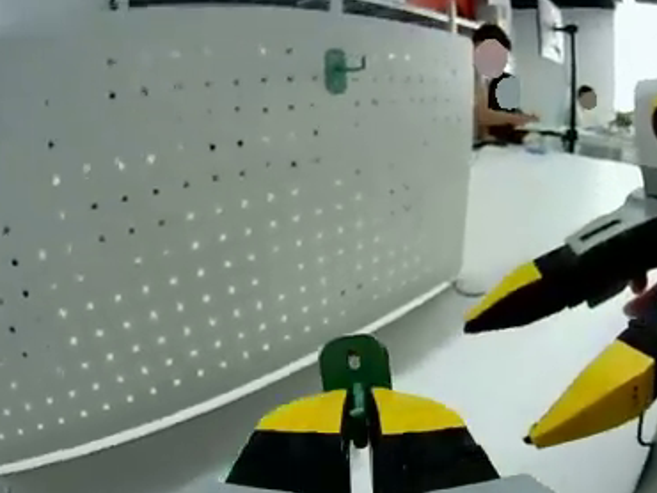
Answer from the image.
Please report the distance between the lens and point (245,369). A rough figure will do. Don't use digits. Answer: Thirty-eight centimetres.
How far does the camera sit from point (473,226)? A rough figure will do. Don't use digits. Answer: Eighty centimetres.
Of point (359,316) and point (599,194), which sits deeper in the scene? Answer: Point (599,194).
In this picture, how far from the camera is point (460,394)? A rough figure will do. Don't use digits. Answer: Thirty-six centimetres.
Report the depth value at point (219,341). A rough figure will do. Don't use digits. Answer: Thirty-five centimetres.
Please tell me the depth of point (247,233) as seen from the camera. A rough figure will do. Don't use digits. Answer: Thirty-three centimetres.
Taking depth into account, what's the distance between point (245,369) and point (599,194)? A rough figure will do. Don't use digits. Answer: One hundred sixteen centimetres.
Distance between point (359,316) and point (247,233) please
A rough figure will do. Don't use digits. Answer: Nineteen centimetres.
